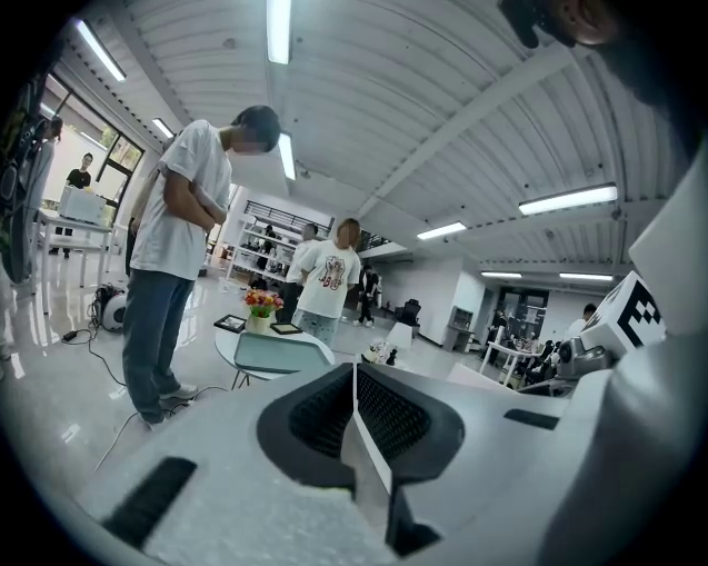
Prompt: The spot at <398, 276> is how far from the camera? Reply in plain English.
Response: 6.10 m or so.

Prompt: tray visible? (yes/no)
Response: Yes.

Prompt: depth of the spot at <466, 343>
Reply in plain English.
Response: Depth: 4.30 m.

